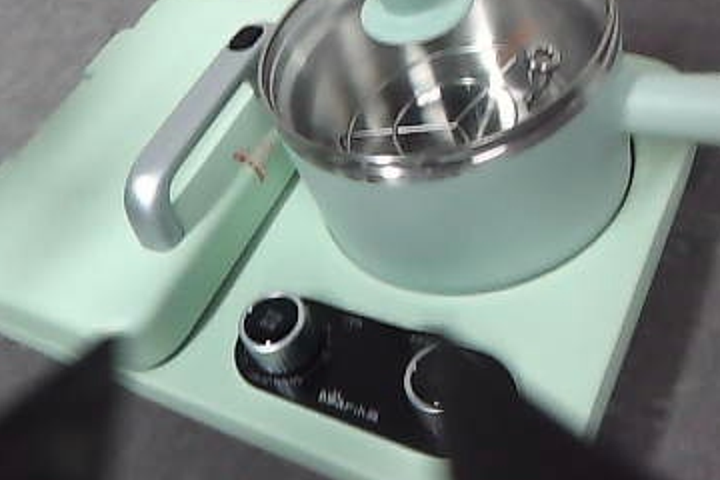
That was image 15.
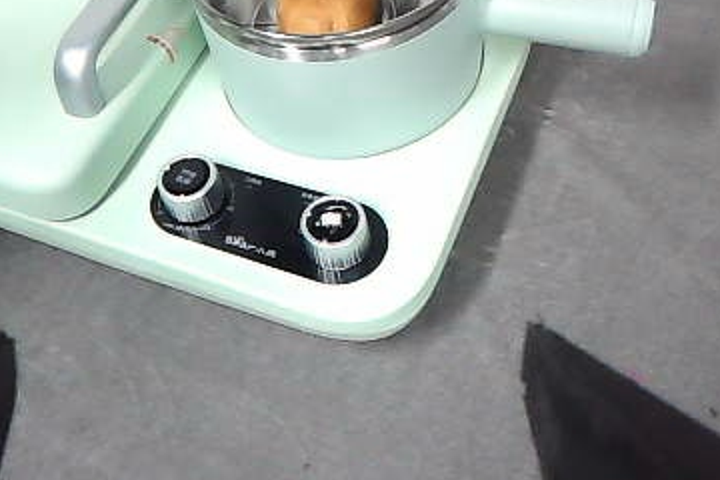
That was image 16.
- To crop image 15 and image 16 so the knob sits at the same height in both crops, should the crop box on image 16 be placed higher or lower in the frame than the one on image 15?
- Higher
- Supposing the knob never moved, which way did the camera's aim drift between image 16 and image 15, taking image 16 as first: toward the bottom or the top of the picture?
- The top
